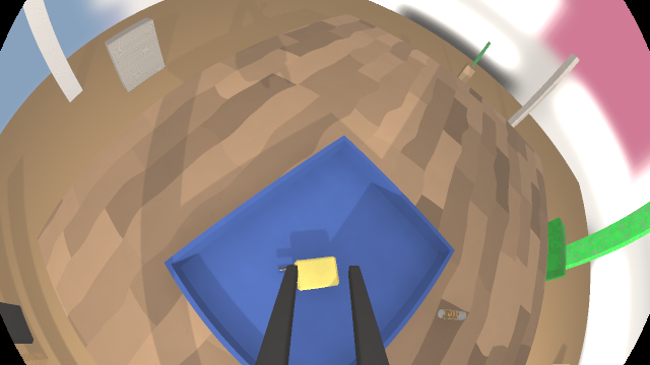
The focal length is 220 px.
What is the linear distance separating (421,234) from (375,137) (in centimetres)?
18.1

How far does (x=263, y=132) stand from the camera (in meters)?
0.32

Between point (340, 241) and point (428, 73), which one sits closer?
point (340, 241)

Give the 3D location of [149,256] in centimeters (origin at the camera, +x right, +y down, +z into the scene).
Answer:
(-22.3, 9.4, 20.3)

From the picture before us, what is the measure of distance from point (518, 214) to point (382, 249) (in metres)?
0.41

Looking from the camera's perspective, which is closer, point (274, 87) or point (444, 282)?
point (444, 282)

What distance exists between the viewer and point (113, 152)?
0.803 ft

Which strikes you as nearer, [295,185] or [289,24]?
[295,185]

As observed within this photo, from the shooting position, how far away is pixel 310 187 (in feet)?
0.96

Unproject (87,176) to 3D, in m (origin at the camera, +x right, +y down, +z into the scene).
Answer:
(-0.406, -0.010, 0.213)

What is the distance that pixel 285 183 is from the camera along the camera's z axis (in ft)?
0.88

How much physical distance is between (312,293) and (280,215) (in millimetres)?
103

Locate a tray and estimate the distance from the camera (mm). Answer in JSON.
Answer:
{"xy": [306, 226], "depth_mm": 268}

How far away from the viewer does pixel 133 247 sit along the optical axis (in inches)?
7.87

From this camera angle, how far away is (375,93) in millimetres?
427

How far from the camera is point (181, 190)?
9.95 inches

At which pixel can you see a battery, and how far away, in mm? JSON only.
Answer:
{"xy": [451, 314], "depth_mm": 235}

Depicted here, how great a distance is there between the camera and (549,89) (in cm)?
129.6

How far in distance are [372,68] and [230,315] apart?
561 mm

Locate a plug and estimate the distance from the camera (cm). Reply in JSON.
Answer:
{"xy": [316, 273], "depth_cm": 22.8}
